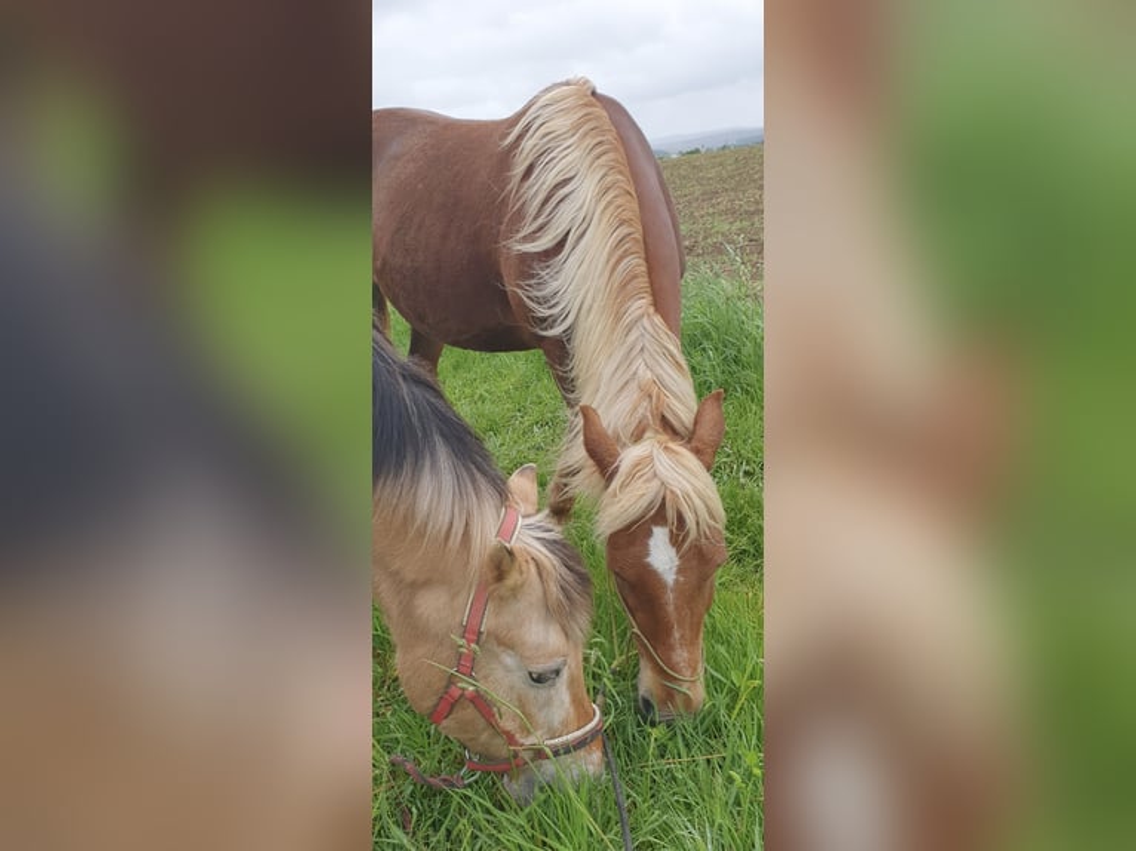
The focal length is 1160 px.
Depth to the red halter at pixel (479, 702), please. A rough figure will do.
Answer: 6 ft
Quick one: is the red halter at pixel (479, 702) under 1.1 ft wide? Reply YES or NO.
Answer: YES
